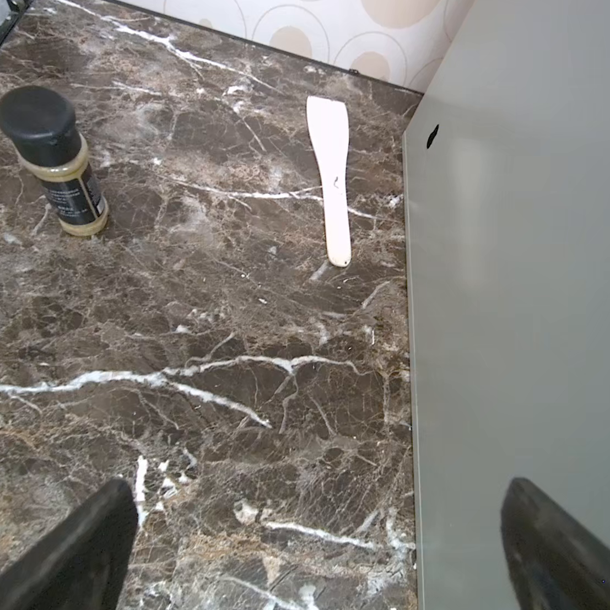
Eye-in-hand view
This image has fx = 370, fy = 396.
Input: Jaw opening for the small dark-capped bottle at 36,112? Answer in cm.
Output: About 3.8 cm.
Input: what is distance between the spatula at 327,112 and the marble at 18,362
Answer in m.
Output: I'd say 0.375 m.
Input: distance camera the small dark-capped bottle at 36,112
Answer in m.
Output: Depth: 0.223 m.
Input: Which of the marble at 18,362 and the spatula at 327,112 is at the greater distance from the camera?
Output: The spatula is deeper.
